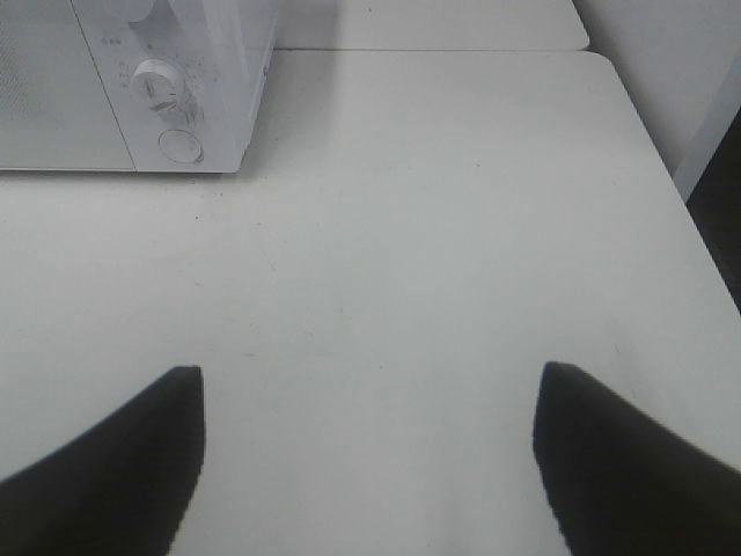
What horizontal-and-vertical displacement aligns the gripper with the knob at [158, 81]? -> left 0.151 m, up 0.039 m
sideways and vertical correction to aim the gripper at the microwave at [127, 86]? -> left 0.182 m, up 0.034 m
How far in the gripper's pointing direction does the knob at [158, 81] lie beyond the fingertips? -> approx. 0.353 m
